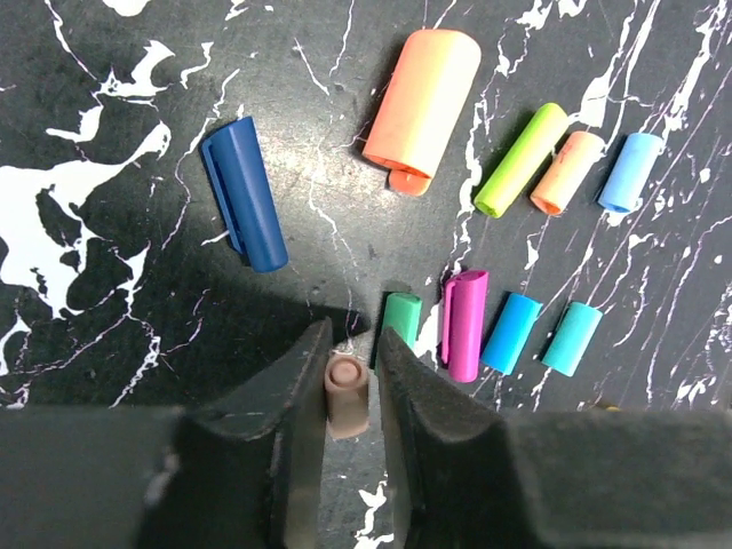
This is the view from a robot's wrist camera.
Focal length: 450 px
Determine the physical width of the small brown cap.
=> 1.3 cm or so.
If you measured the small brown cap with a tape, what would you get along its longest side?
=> It's 2.5 cm long.
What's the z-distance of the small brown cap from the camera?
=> That's 13.4 cm.
